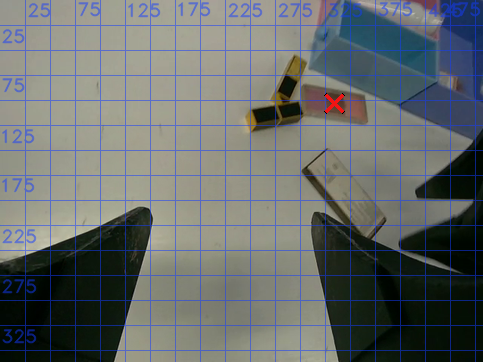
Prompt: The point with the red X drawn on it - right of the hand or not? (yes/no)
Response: Yes.

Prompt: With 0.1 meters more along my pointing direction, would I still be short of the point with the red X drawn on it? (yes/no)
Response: Yes.

